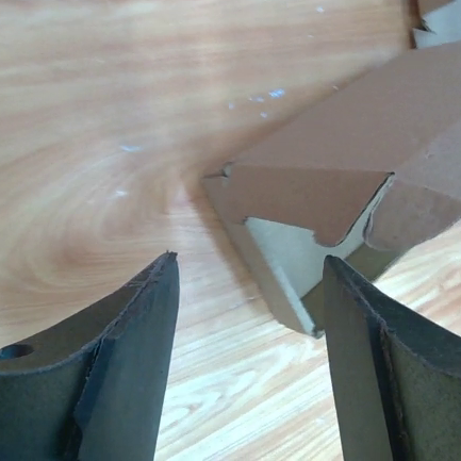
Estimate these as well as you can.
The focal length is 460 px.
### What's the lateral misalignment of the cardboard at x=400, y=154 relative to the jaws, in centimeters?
4.4 cm to the right

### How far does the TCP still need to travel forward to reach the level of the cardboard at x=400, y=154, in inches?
0.6 in

